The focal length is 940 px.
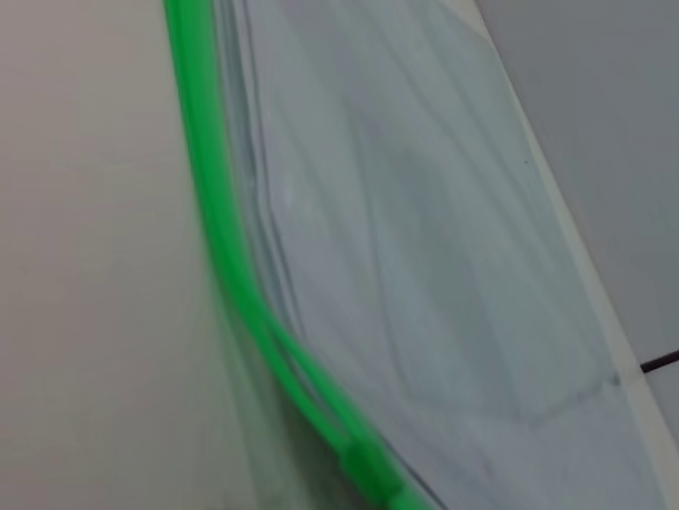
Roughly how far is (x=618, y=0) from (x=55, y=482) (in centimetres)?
39.3

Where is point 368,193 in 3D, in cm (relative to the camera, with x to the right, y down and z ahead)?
(0.9, -1.9, 28.4)

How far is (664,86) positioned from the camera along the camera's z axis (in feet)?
1.48

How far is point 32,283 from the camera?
17.0 centimetres

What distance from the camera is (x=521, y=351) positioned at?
0.33 meters

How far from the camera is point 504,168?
40.3 cm

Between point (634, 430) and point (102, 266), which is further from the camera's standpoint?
point (634, 430)

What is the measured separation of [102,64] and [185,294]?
0.06 meters

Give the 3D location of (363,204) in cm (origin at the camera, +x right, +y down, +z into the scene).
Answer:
(0.7, -1.5, 27.8)

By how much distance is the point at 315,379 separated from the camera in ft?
0.72

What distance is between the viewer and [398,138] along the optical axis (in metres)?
0.32

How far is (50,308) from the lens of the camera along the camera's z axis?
0.559 feet

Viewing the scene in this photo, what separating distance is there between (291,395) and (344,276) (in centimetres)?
4.7

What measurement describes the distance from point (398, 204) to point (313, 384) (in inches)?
3.72

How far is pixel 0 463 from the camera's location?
0.492ft

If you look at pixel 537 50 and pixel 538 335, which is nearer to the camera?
pixel 538 335

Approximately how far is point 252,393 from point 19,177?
65 mm

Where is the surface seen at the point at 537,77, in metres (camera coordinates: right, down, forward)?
(0.103, -0.093, 0.487)

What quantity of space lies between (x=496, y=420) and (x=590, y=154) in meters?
0.22

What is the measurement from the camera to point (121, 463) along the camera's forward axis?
6.63 inches

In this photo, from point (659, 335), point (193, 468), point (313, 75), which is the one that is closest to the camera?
point (193, 468)

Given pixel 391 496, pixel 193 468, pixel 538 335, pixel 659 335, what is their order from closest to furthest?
pixel 193 468 < pixel 391 496 < pixel 538 335 < pixel 659 335
